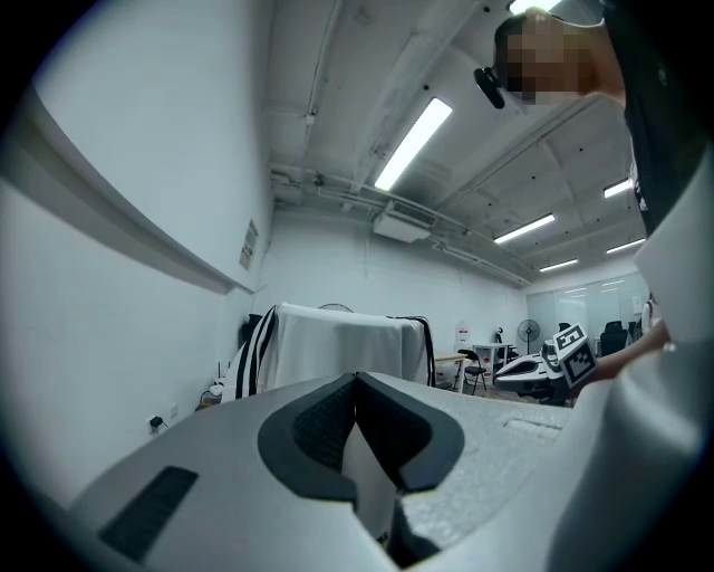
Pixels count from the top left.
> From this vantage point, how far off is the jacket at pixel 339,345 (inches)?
8.5 inches.
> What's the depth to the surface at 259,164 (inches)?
59.3 inches.
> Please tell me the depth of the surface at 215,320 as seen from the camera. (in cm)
142.2 centimetres.
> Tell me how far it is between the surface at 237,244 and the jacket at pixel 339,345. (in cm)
181.0 centimetres.
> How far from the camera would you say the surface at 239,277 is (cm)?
165.0 centimetres.
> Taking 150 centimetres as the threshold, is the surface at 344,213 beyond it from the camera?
Yep.
